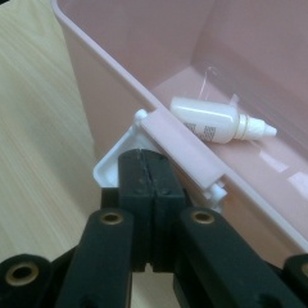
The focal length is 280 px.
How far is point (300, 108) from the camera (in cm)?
22.9
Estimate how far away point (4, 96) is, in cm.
27.1
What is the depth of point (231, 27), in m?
0.241
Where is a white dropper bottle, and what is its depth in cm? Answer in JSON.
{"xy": [217, 118], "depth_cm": 21.2}
